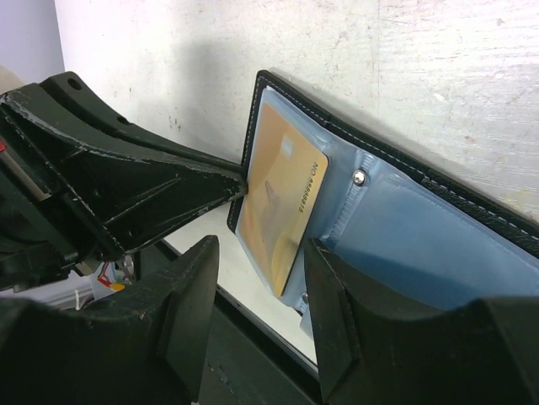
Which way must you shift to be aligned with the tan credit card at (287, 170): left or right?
Right.
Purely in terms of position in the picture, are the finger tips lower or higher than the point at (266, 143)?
Lower.
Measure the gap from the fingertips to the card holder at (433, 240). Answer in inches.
2.8 inches.
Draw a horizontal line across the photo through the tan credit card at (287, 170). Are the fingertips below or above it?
Below.
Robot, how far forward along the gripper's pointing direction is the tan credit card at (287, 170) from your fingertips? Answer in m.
0.028 metres.
